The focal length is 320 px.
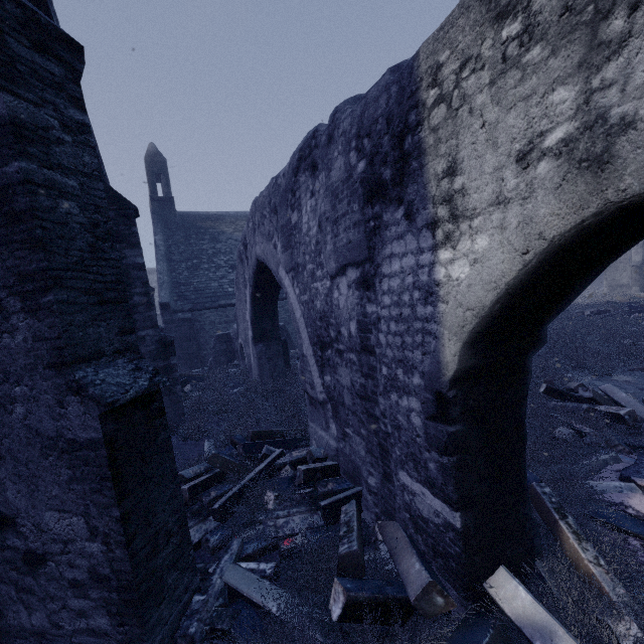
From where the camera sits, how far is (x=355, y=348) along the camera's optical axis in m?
3.40

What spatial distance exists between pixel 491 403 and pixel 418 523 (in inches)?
50.9

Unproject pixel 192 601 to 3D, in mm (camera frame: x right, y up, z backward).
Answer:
(-1136, -2454, -2830)

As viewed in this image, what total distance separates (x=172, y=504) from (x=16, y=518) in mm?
1118

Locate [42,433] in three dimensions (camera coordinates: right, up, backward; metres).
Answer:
(-2.04, -0.81, -2.36)

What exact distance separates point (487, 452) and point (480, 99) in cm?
223

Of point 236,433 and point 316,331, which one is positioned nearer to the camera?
point 316,331

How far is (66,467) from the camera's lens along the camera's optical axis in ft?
7.70

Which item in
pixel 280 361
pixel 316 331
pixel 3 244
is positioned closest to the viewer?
pixel 3 244

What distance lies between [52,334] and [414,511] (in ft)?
10.4

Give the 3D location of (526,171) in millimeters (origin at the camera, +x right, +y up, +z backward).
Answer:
(954, 701, -1500)

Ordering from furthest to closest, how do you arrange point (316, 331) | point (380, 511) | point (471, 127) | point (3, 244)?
point (316, 331) > point (380, 511) > point (3, 244) > point (471, 127)

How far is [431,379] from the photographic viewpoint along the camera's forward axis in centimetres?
229

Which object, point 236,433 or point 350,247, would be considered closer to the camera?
point 350,247

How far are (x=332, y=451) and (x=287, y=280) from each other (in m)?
2.65

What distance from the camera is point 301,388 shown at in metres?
8.17

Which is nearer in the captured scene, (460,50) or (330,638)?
(460,50)

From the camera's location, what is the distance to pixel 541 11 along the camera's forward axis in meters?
1.36

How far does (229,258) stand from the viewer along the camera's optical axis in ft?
60.1

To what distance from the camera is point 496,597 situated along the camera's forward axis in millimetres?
2266

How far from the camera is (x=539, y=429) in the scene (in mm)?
4910

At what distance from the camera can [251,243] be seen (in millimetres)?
7527

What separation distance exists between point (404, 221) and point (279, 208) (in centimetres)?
319
